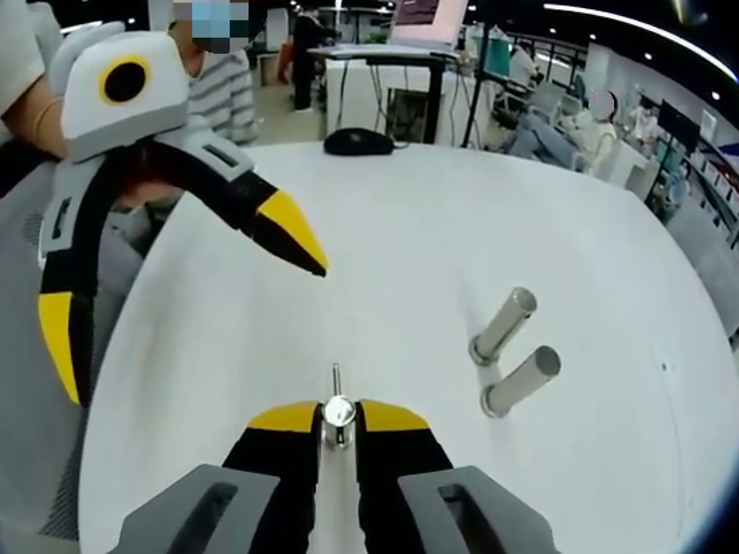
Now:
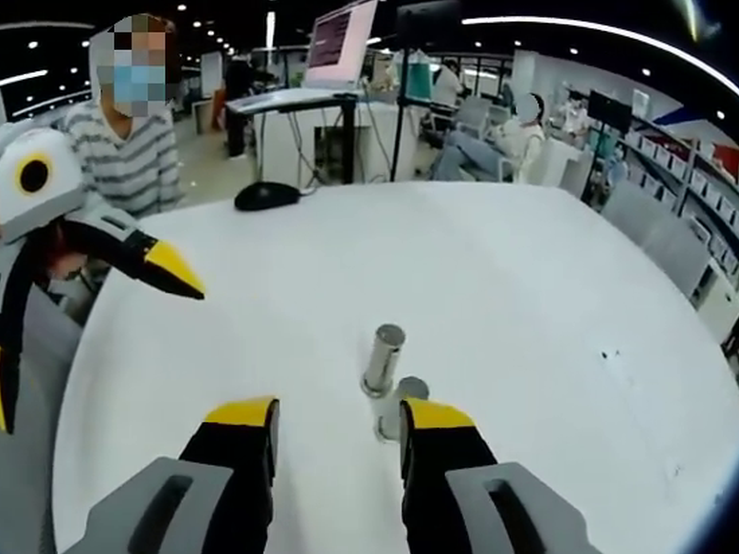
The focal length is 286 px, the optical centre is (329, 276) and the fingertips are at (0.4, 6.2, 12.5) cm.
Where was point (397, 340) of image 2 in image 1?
[530, 306]
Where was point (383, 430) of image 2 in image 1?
[490, 402]
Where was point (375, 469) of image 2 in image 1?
[477, 444]
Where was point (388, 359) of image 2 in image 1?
[515, 325]
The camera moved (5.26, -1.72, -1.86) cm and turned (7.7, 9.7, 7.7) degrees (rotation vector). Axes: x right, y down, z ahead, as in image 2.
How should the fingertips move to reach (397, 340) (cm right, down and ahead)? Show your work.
In image 1: (530, 306)
Lens distortion: too large to triangulate
Depth: about 17.0 cm
Right of the camera: about 4.2 cm
Down from the camera: about 4.0 cm
From the fingertips = (right, down, depth) - fingertips = (4.2, 4.0, 17.0) - (0.4, 6.2, 12.5) = (3.8, -2.2, 4.5) cm
Between the fingers? no
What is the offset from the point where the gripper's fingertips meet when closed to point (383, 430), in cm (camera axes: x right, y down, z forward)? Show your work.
In image 1: (490, 402)
Lens distortion: too large to triangulate
Depth: about 17.3 cm
Right of the camera: about 3.7 cm
Down from the camera: about 10.6 cm
From the fingertips = (right, down, depth) - fingertips = (3.7, 10.6, 17.3) - (0.4, 6.2, 12.5) = (3.3, 4.4, 4.8) cm
Between the fingers? no
